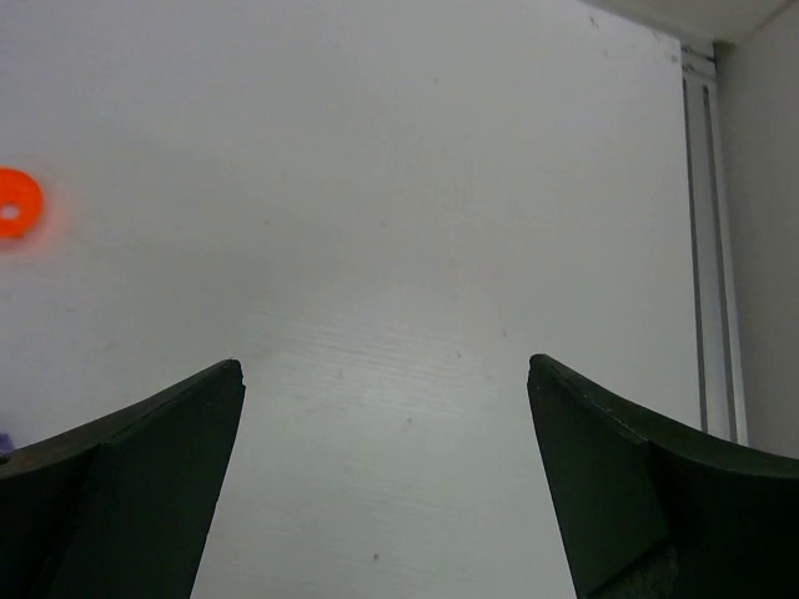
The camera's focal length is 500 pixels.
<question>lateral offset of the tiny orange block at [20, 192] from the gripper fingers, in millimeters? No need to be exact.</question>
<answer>left 226</answer>
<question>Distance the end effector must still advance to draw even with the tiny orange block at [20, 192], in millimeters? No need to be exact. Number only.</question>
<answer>162</answer>
